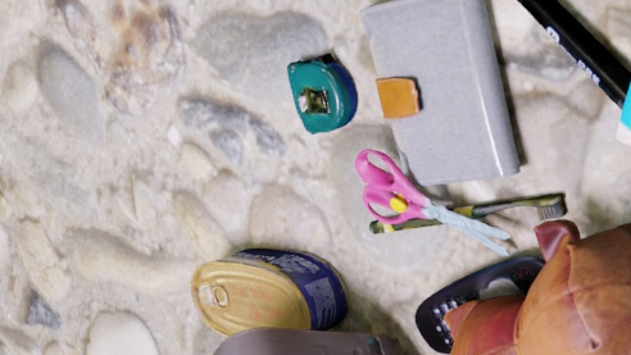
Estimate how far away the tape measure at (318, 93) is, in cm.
88.1
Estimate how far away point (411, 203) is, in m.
0.818
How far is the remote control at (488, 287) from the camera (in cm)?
84.3
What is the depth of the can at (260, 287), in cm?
98.6
